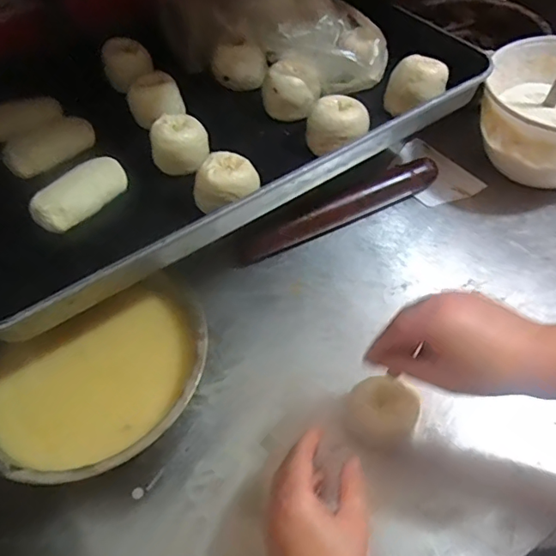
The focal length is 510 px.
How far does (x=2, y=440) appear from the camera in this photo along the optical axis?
439 millimetres

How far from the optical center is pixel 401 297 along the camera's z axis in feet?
1.85

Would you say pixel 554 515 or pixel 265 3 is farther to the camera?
pixel 265 3

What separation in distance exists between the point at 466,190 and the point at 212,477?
0.47m

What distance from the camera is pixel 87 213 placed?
1.688ft

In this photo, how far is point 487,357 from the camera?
13.73 inches

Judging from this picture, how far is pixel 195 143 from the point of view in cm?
53.3

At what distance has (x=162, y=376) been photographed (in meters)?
0.48

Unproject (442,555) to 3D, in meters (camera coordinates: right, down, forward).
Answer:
(0.133, 0.225, 0.411)

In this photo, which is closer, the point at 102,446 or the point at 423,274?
the point at 102,446

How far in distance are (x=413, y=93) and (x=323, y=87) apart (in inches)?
4.10

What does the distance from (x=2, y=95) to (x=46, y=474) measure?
0.57m

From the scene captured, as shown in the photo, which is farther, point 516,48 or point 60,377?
point 516,48

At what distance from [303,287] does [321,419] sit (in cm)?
15.4

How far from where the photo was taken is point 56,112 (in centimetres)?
59.8

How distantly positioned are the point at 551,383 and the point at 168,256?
1.076 ft

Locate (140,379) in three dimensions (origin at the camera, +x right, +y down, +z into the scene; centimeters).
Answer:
(-13.0, 9.6, 48.0)

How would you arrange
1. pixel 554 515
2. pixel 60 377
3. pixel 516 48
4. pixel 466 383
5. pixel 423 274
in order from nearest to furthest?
pixel 466 383
pixel 554 515
pixel 60 377
pixel 423 274
pixel 516 48

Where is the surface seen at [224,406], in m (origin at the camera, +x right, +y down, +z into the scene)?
(-0.053, 0.128, 0.507)

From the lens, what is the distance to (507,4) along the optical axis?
780 mm

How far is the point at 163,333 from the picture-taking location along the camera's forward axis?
0.51 m

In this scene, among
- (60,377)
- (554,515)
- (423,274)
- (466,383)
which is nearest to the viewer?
(466,383)

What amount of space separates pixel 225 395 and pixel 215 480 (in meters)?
0.08
